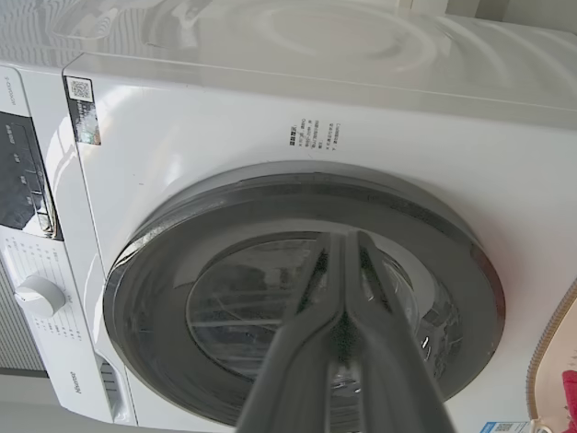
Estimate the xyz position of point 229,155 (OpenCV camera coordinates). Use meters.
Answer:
(-0.056, -0.059, 0.436)

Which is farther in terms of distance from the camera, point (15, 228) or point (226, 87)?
point (15, 228)

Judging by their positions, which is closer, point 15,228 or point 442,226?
point 442,226

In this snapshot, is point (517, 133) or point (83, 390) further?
point (83, 390)

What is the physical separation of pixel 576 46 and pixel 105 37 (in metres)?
0.623

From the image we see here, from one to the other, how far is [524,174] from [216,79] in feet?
1.006

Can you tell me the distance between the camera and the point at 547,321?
55.0cm

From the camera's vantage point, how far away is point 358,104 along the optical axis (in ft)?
1.298

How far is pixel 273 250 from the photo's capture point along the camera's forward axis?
521 millimetres

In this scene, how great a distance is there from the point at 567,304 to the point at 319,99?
0.380m

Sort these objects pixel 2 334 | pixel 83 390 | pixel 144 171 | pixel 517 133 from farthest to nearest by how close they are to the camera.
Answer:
pixel 2 334 → pixel 83 390 → pixel 144 171 → pixel 517 133

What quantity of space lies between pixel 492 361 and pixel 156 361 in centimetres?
43.6

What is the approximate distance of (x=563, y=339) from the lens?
548 millimetres

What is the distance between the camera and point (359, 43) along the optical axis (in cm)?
51.6

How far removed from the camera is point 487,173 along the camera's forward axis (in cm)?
42.2

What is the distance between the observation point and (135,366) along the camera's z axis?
585 mm

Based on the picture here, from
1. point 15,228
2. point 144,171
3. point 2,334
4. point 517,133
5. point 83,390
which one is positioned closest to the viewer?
point 517,133

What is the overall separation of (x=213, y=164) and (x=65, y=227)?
192 millimetres

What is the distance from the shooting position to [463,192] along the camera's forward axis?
1.437 feet

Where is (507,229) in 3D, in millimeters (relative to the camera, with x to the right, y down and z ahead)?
(231, 15, 463)

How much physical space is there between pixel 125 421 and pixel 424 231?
0.580 m

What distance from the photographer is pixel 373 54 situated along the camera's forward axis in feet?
1.600

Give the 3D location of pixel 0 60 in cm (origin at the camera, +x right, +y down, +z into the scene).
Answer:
(-25.9, -14.0, 41.0)
